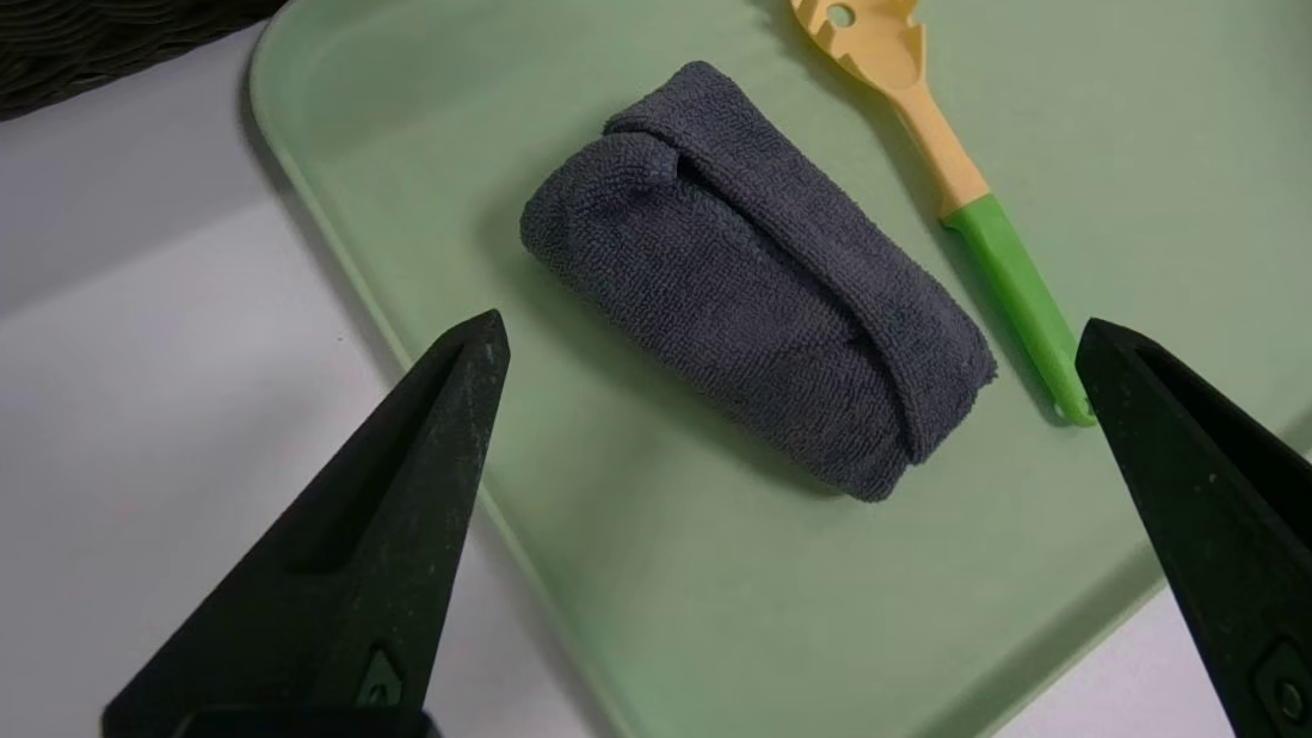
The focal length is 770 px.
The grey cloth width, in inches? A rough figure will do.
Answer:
2 inches
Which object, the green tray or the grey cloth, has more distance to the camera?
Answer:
the green tray
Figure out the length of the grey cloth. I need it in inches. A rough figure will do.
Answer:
4 inches
